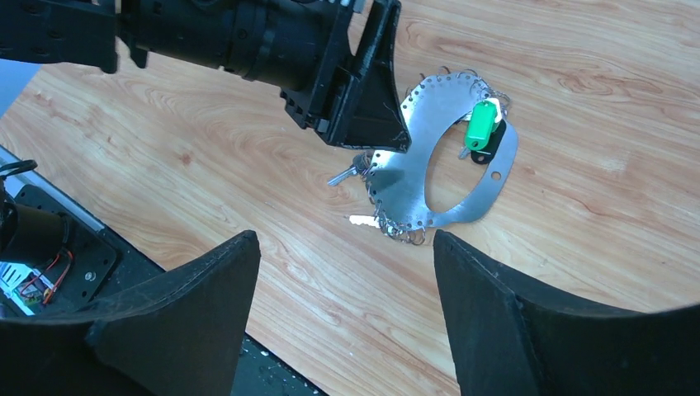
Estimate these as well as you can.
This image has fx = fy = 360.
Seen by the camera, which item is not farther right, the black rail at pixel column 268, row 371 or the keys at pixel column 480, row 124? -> the black rail
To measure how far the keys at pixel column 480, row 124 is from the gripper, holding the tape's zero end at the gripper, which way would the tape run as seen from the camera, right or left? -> right
